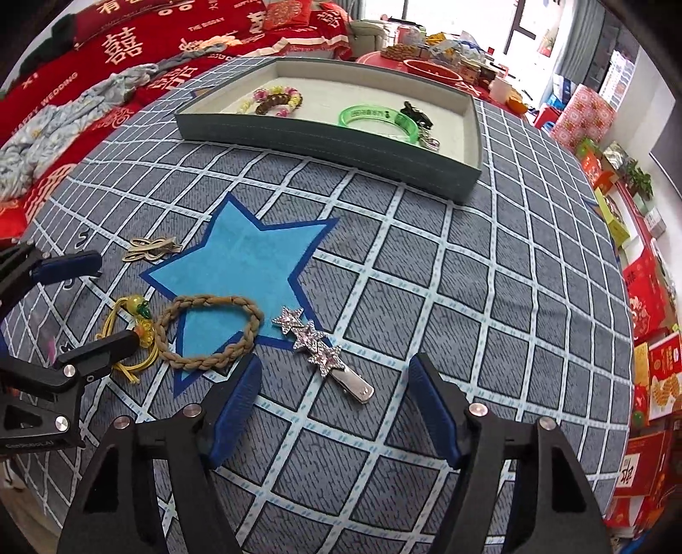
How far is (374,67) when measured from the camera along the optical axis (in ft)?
0.82

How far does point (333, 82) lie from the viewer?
0.919ft

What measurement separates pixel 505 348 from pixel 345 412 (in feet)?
0.33

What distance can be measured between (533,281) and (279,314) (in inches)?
6.84

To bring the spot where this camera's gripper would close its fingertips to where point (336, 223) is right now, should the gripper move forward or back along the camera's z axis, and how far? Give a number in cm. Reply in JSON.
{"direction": "forward", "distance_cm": 3.4}

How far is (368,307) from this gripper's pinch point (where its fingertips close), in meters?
0.03

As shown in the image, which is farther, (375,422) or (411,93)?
(411,93)

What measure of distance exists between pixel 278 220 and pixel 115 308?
12.5 centimetres

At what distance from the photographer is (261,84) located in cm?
28.0

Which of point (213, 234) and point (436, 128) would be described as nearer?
point (213, 234)

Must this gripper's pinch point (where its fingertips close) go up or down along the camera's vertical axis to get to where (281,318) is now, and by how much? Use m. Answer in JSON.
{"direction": "up", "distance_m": 0.023}

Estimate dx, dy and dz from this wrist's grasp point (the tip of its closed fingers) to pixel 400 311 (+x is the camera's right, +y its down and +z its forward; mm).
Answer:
(35, -26, 8)

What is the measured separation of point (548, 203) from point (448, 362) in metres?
0.22

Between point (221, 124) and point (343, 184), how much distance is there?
0.13 meters

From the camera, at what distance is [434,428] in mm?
80

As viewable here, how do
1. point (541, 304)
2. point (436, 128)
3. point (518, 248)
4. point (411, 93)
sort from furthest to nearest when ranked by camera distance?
1. point (411, 93)
2. point (436, 128)
3. point (518, 248)
4. point (541, 304)

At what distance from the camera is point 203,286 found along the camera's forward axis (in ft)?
0.46

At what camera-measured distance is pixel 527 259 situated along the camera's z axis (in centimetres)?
15.9

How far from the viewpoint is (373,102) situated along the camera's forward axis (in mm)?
249

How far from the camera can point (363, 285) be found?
14.3 cm

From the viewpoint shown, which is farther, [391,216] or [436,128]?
[436,128]

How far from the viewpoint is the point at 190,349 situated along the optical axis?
0.404 feet

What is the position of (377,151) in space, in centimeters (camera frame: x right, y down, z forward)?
(3.1, -10.0, 16.7)

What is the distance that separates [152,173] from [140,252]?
103 mm

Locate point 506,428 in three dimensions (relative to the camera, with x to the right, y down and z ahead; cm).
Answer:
(5.6, 4.4, 6.3)

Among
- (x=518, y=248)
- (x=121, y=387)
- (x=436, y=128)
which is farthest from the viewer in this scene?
(x=436, y=128)

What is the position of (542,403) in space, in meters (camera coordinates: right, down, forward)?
(0.128, 0.069, 0.112)
